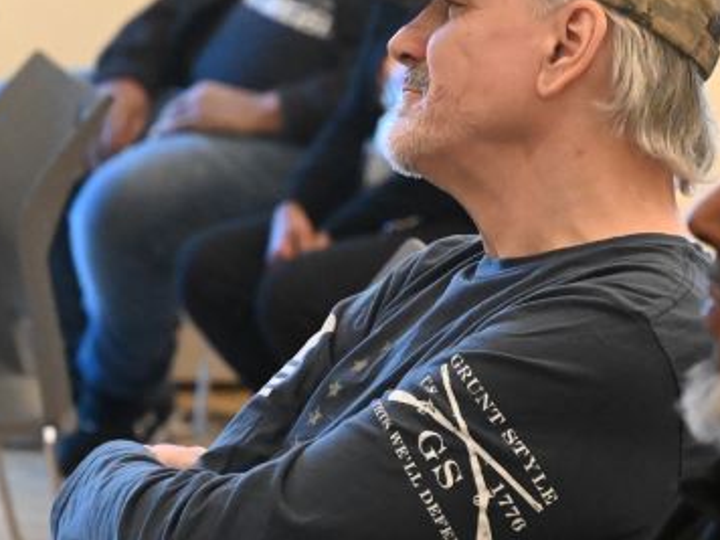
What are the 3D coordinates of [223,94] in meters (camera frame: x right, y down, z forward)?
(-0.27, -0.34, 4.31)

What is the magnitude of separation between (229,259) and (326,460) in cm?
246

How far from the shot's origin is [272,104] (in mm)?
4259

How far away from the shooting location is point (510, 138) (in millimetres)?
1780

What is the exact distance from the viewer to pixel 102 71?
4576mm

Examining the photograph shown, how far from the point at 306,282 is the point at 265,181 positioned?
573mm

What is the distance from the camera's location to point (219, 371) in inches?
199

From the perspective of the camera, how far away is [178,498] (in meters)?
1.67

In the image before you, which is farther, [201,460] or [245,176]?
[245,176]

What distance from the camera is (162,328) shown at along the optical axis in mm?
4327

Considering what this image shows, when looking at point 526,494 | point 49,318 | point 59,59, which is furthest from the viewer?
point 59,59

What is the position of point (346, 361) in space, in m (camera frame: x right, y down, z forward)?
(-0.01, 0.07, 1.82)

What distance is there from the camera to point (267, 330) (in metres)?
3.77

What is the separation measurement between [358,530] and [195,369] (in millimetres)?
3518

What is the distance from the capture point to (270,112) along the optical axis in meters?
4.26

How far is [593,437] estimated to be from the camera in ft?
5.20

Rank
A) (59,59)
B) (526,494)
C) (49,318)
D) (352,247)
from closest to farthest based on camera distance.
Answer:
(526,494), (49,318), (352,247), (59,59)

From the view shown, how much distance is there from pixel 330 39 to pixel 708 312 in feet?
10.2

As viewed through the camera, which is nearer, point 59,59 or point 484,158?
point 484,158

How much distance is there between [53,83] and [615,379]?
1.81m

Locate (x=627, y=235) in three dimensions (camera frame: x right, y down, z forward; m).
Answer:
(0.21, -0.03, 1.75)

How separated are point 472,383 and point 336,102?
265 cm

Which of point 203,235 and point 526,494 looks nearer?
point 526,494
